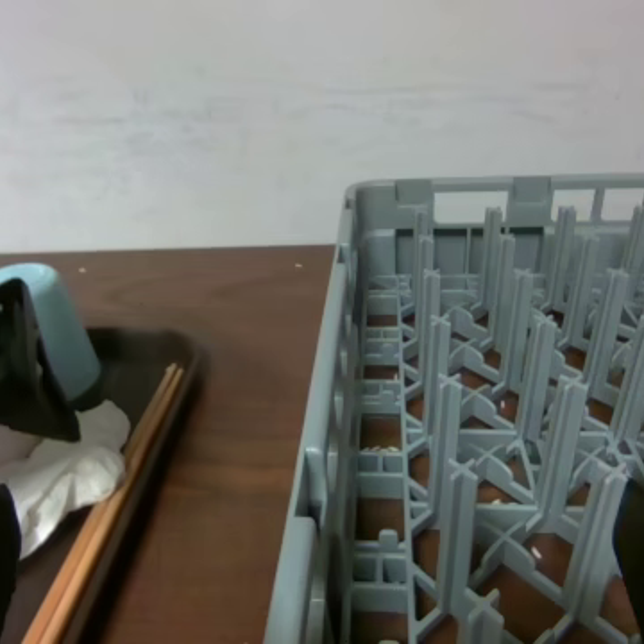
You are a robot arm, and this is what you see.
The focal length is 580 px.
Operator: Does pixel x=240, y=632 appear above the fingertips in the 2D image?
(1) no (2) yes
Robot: (1)
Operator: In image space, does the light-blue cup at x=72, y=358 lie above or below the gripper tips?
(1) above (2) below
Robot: (1)
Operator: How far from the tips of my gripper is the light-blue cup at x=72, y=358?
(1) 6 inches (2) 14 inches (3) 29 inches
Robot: (2)
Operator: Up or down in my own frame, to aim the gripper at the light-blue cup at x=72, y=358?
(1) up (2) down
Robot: (2)
